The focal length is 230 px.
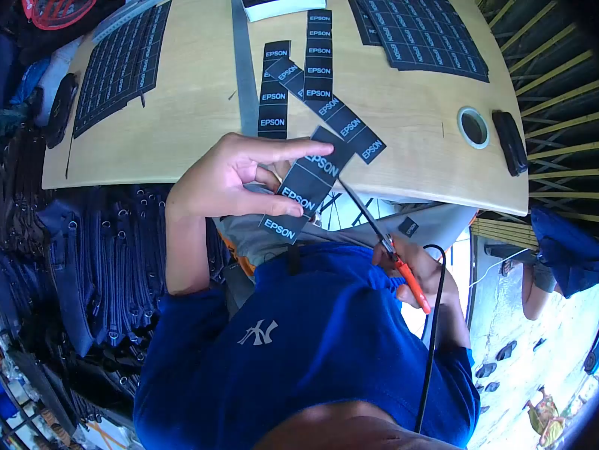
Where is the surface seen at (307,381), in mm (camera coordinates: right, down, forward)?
(9, 134, 164)

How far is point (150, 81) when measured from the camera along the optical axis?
290mm

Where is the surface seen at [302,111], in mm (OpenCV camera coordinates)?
(6, -149, 278)

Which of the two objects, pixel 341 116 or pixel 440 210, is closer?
pixel 341 116

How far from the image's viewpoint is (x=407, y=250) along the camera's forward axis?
248mm

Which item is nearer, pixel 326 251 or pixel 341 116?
pixel 341 116

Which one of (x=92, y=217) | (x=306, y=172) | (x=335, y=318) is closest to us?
(x=306, y=172)

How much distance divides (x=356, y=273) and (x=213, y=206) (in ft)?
1.14

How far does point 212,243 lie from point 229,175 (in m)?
0.75

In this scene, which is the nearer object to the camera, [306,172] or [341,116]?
[306,172]

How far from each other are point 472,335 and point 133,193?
184.9 cm

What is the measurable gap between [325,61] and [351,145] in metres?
0.14

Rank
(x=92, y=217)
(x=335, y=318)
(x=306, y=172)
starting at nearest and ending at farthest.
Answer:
1. (x=306, y=172)
2. (x=335, y=318)
3. (x=92, y=217)

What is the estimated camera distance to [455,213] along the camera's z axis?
1.641ft

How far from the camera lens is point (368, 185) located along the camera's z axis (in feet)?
0.92

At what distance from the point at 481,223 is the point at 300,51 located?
3.621 feet

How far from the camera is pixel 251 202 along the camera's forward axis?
195 mm

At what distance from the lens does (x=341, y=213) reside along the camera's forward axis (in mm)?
1003

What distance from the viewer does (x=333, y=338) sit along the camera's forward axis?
8.81 inches

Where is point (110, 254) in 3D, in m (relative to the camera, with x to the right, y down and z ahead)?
(-0.490, 0.078, 0.446)

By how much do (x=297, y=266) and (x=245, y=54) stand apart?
1.353 ft

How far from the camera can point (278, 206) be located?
0.660 ft

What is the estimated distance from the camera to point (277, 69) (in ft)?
0.90
